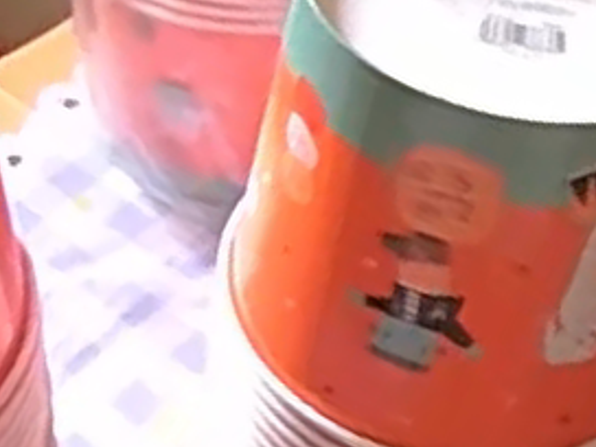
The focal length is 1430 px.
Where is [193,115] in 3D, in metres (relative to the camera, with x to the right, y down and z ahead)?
(-0.052, -0.054, 0.712)

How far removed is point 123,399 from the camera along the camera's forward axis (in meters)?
0.657

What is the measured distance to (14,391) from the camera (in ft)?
1.608

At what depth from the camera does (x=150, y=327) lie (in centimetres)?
70.9

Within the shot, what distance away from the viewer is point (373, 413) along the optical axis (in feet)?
1.531

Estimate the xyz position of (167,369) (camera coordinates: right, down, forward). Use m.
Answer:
(-0.062, 0.070, 0.682)

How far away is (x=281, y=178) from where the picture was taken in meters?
0.454

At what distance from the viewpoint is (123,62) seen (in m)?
0.692

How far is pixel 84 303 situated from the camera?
70.9 cm

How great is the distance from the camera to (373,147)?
0.407 metres

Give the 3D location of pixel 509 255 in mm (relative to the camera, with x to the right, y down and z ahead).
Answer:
(60, 9, 410)

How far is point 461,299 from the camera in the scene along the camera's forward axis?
1.383 ft
